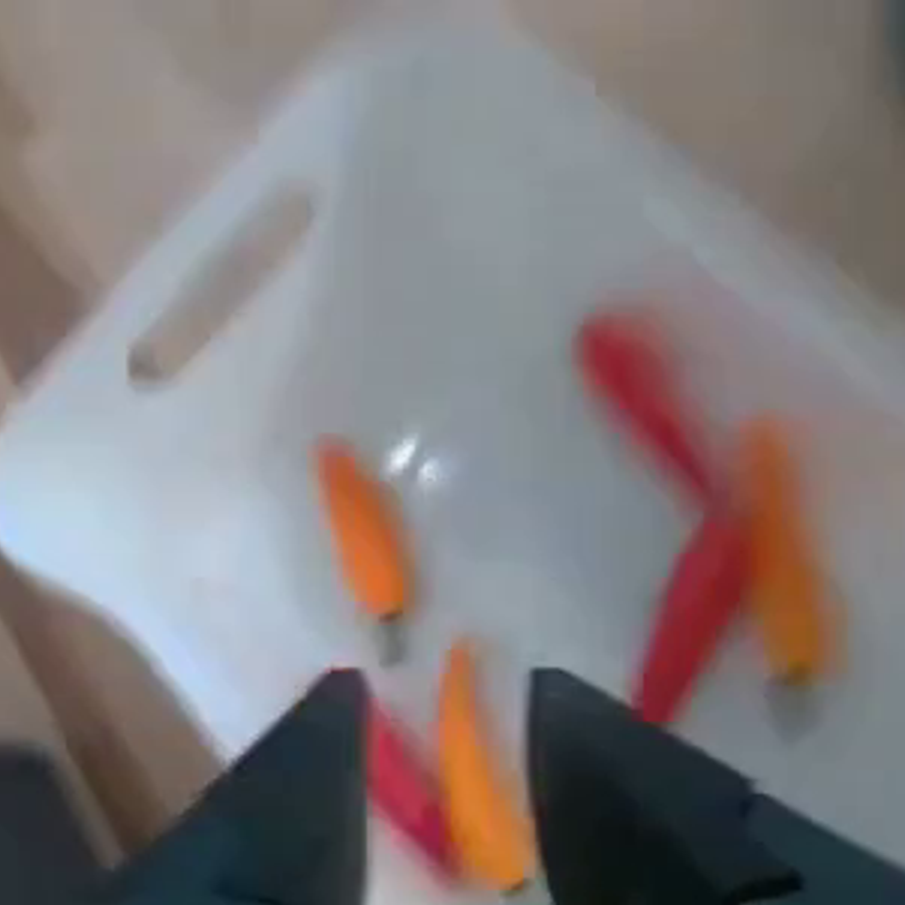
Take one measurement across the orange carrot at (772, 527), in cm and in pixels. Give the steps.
Physical size ≈ 6.1 cm
Edges: (750, 422), (805, 681)
Apparent size = √((805 − 750)² + (681 − 422)²) = 265 px
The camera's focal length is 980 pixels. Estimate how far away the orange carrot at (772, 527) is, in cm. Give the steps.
Depth = focal length × physical size ÷ apparent size = 980 × 6.1 ÷ 265 = 22.6 cm
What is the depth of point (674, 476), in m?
0.224
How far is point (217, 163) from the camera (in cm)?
29.9
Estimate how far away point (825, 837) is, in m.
0.068
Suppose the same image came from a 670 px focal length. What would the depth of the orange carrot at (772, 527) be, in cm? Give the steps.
Depth = focal length × physical size ÷ apparent size = 670 × 6.1 ÷ 265 = 15.4 cm
